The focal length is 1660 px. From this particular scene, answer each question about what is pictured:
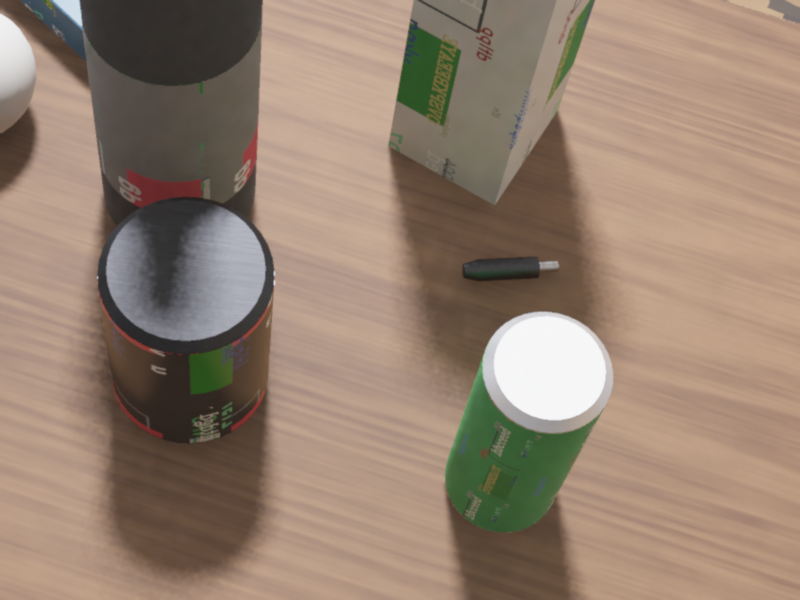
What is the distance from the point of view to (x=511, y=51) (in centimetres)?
73.5

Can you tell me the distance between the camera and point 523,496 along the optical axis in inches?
28.38

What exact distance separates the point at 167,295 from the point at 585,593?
0.240 m

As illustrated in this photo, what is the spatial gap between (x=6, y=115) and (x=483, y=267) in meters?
0.244

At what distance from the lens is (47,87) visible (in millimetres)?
852

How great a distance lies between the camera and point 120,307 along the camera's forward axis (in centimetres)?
68.1

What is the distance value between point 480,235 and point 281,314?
0.111m

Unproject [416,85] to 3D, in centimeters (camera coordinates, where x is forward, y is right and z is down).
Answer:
(79.7, 0.8, -10.3)

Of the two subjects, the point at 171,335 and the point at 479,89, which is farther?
the point at 479,89

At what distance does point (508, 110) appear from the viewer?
773 mm

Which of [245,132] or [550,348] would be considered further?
[245,132]

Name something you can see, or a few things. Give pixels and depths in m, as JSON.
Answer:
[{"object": "can", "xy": [526, 420], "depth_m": 0.653}]

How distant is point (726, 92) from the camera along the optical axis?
2.928 ft

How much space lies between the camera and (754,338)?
828 mm

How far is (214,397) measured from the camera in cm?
72.7

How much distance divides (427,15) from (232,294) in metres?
0.162

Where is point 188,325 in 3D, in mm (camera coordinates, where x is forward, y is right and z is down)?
(681, -87, 10)

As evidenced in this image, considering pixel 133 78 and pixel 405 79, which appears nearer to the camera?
pixel 133 78
